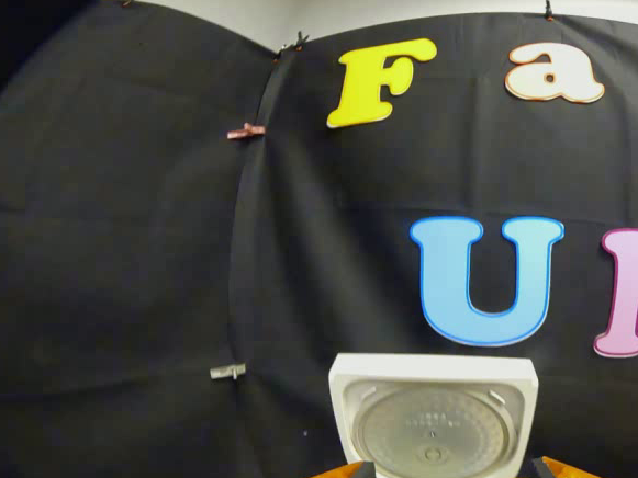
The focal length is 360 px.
Would you say pixel 529,183 sits under 90 cm away from the camera? -> yes
Which one is farther, camera-wise: pixel 575,100 or pixel 315,147? -> pixel 315,147
For my depth test, please say which of pixel 493,402 and pixel 254,390 is the farther object. -> pixel 254,390
Pixel 201,265 is how far from the camera, in cm? Digits only. -> 86.5
Estimate the distance between the camera and pixel 334,97. Give it in cm. Digits only. -> 93.8
How far is pixel 315,147 located from pixel 493,402, in cm? Digits only. -> 80.9
